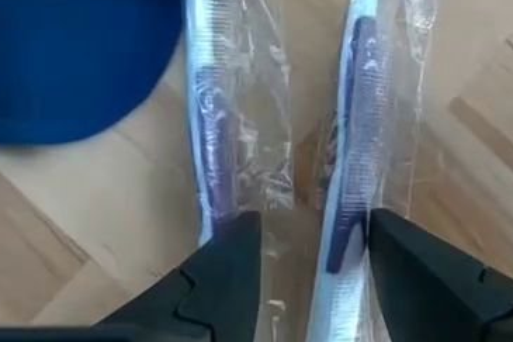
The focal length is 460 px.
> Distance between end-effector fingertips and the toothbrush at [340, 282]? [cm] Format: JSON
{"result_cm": 1.4}
